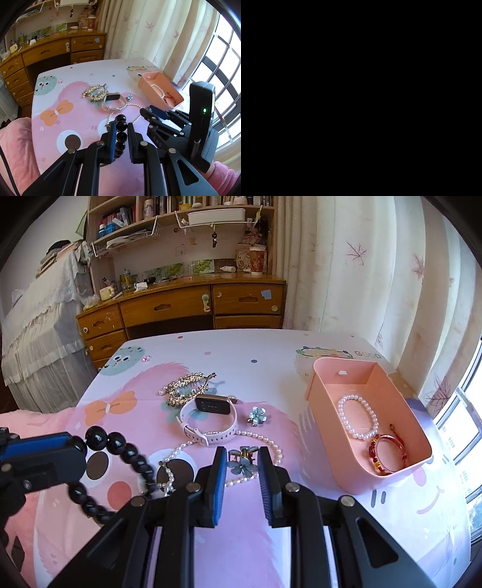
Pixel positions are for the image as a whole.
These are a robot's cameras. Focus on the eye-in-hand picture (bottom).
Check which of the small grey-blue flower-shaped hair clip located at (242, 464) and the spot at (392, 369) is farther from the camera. The spot at (392, 369).
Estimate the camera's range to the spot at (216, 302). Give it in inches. 30.1 in.
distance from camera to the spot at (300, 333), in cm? 40.3 cm.
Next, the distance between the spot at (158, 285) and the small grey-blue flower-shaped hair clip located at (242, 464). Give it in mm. 992 mm.
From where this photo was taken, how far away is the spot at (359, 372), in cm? 24.7 cm.
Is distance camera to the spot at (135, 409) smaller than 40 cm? Yes.
